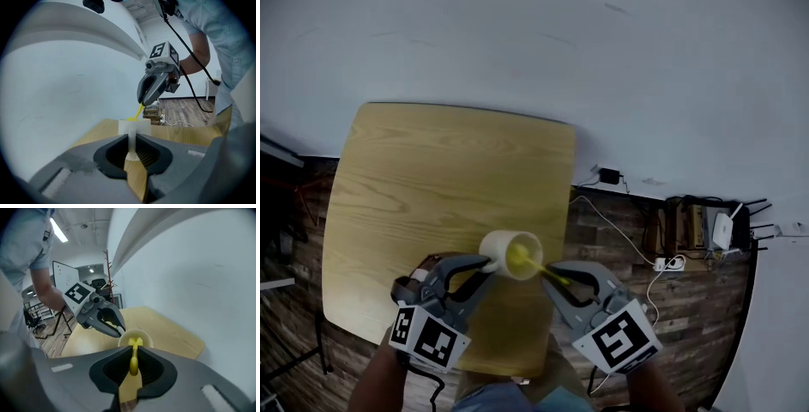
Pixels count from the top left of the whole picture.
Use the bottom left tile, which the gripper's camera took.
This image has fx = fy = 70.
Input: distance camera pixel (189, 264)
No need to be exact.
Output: Approx. 21 centimeters.
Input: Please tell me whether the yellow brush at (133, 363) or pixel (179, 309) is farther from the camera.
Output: Pixel (179, 309).
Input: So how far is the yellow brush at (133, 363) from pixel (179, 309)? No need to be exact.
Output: Approx. 37 centimeters.
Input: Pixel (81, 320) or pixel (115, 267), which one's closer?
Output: Pixel (81, 320).
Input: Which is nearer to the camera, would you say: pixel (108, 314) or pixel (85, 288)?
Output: Pixel (85, 288).
